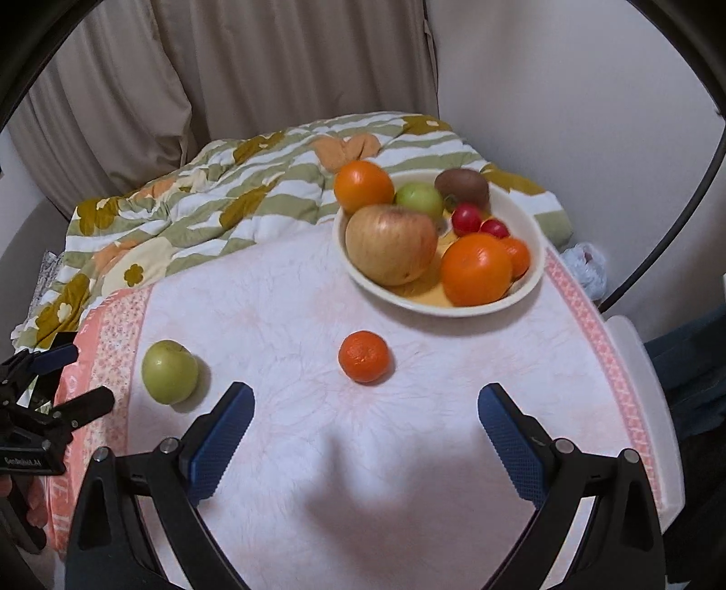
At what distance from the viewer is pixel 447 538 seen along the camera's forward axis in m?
0.129

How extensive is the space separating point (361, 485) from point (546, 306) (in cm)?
21.2

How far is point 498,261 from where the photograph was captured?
0.601ft

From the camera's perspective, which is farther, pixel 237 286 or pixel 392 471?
pixel 237 286

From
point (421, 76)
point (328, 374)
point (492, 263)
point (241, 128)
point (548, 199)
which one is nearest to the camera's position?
point (492, 263)

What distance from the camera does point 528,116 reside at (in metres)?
0.566

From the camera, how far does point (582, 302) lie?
0.197m

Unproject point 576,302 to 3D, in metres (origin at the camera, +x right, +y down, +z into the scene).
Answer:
(0.195, -0.007, 0.201)

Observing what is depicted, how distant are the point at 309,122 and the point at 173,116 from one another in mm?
654

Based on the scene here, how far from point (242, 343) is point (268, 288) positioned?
0.201 feet

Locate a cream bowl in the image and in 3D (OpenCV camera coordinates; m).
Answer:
(526,290), at (0.124, -0.015, 0.187)

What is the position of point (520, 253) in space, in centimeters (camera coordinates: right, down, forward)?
(13.2, -4.8, 20.5)

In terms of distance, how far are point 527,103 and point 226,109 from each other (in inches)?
47.62

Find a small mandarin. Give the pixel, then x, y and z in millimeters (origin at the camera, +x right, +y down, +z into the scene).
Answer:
(364,356), at (0, 30, 182)

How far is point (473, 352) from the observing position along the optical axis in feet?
0.659

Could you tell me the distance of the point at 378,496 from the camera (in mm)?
153

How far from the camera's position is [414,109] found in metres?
1.132

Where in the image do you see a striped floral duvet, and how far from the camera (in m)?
[254, 191], 0.686 m

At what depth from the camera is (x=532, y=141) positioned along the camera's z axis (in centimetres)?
61.1

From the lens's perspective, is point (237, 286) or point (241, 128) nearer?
point (237, 286)
